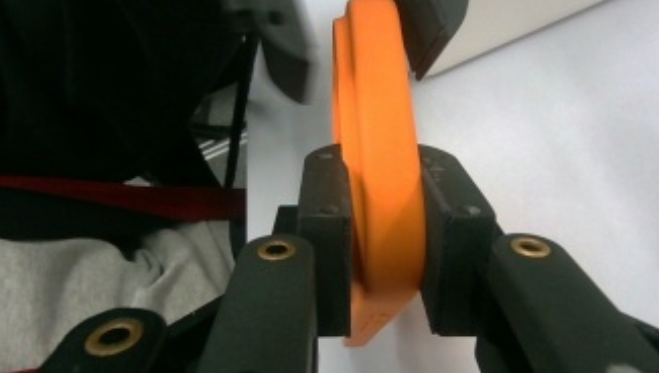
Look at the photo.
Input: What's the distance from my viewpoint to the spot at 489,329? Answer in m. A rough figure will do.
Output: 0.07 meters
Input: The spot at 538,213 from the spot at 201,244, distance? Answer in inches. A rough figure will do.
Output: 11 inches
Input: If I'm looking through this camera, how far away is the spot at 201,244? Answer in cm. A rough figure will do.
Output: 39 centimeters
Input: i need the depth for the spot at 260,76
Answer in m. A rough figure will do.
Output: 0.42 meters
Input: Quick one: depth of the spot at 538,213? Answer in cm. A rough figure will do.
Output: 23 centimeters
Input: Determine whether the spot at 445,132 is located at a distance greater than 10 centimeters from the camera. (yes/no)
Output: yes
